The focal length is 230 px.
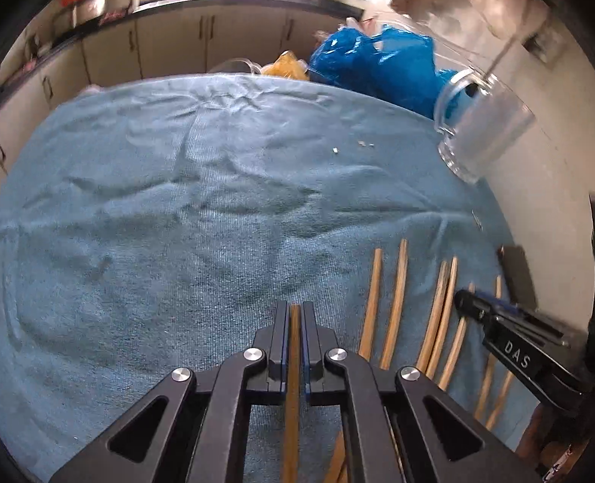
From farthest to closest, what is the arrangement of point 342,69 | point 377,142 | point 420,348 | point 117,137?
1. point 342,69
2. point 377,142
3. point 117,137
4. point 420,348

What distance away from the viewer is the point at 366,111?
0.840 feet

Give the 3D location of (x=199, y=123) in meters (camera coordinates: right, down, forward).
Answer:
(-0.090, -0.109, 0.180)

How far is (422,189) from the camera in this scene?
208 mm

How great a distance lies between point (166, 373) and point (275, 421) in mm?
64

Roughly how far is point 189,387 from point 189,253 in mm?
86

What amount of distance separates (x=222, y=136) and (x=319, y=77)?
1.503ft

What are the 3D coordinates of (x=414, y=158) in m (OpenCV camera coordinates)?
(0.134, -0.096, 0.233)

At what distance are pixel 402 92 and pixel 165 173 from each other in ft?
1.588

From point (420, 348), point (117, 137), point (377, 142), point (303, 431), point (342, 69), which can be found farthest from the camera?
point (342, 69)

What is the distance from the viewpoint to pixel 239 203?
151mm

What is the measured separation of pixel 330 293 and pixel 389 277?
0.047 m

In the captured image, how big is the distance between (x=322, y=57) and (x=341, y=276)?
557 millimetres

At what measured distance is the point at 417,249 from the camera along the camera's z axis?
17.0 cm

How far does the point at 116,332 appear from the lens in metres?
0.095

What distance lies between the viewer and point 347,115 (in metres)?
0.239

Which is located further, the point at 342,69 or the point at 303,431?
the point at 342,69

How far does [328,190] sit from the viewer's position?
0.175 metres

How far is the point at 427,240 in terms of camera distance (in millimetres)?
177

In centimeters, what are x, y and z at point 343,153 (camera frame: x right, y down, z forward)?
(4.2, -8.1, 20.1)

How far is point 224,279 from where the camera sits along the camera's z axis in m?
0.127

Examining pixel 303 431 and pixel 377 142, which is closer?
pixel 303 431

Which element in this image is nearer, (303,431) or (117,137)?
(303,431)
